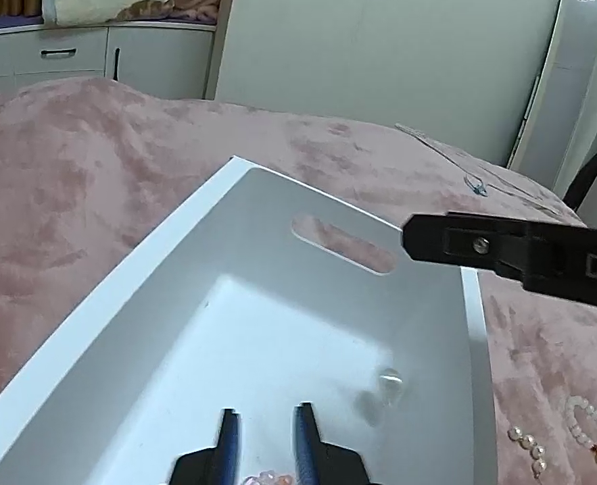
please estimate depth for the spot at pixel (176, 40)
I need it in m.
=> 1.303 m or so.
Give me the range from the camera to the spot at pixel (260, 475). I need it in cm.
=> Close to 20.5 cm.
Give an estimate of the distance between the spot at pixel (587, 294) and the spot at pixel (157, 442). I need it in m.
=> 0.214 m
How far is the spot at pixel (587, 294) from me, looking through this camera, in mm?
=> Around 83 mm.
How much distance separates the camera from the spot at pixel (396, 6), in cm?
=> 113.4 cm from the camera.
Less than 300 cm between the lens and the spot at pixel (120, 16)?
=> Yes.
